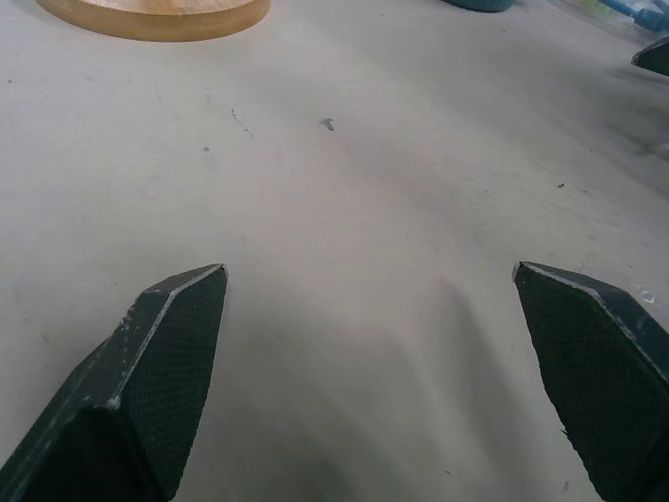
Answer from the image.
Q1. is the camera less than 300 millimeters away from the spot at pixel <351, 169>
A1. Yes

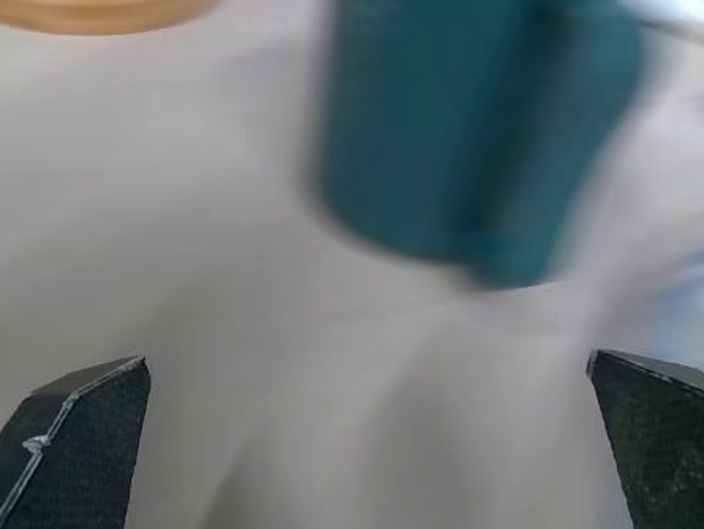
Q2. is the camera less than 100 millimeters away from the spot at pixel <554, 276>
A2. No

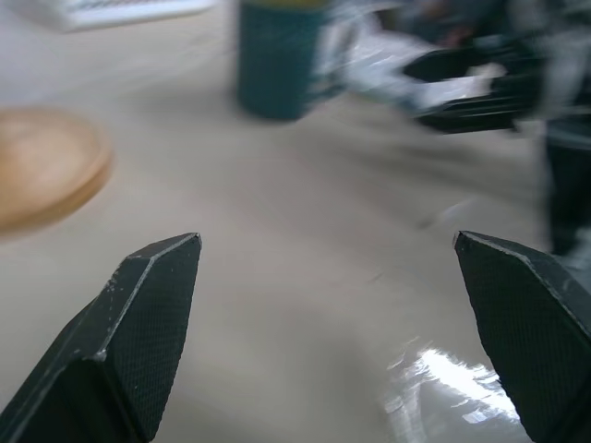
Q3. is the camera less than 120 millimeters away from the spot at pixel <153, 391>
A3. Yes

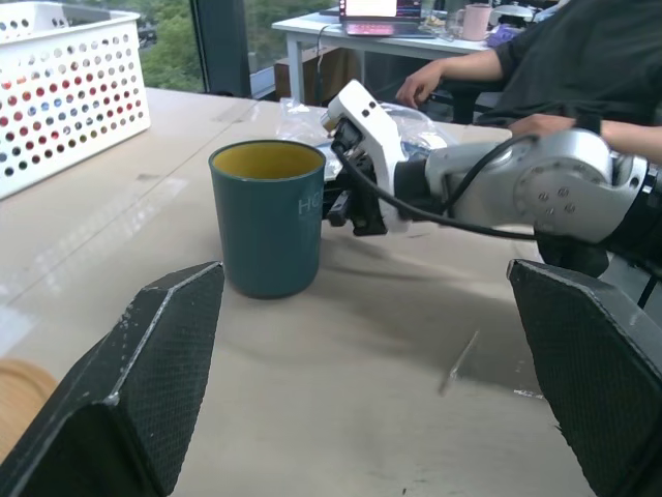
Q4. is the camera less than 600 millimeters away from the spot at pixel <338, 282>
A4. Yes

